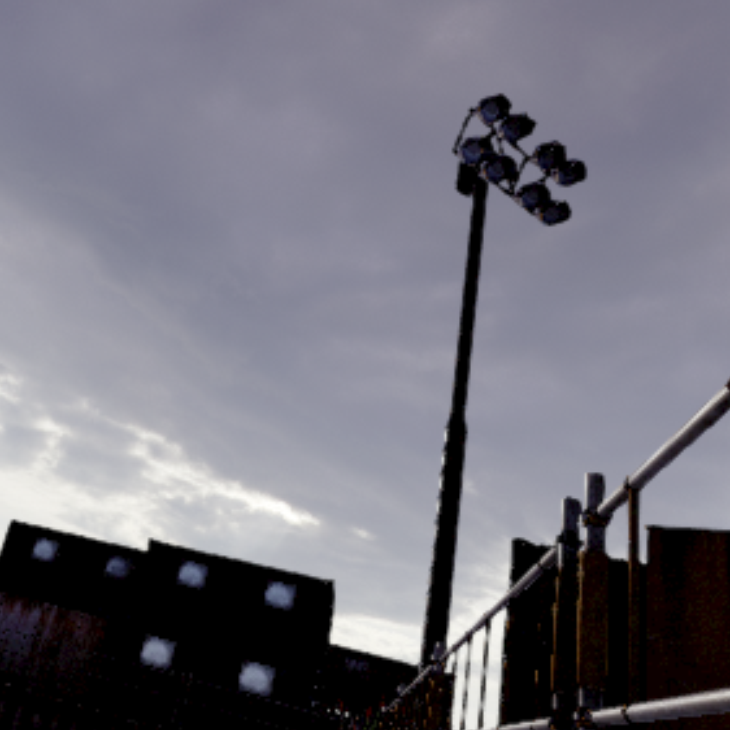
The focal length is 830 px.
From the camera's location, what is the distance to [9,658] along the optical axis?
76.2 feet

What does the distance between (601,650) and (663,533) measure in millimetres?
1580

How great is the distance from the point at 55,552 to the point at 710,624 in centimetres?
2924

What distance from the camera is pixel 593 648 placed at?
2369 millimetres

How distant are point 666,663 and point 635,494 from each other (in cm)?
173

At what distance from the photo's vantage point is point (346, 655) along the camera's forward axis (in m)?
42.6

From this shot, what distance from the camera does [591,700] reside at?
7.64 ft

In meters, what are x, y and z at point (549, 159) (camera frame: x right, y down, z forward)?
(3.26, -3.95, 16.62)

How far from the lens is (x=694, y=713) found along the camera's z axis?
65.5 inches

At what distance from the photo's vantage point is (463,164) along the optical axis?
16.9 m

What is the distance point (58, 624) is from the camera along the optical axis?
933 inches

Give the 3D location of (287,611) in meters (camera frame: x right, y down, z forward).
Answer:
(-2.74, 7.57, 26.72)

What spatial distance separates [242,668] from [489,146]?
52.1 feet

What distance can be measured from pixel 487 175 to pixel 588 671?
14133mm

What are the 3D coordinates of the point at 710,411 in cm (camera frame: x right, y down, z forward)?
(60, 7, 174)

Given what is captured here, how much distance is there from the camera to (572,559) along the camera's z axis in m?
2.73

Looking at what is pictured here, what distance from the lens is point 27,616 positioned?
23708 mm
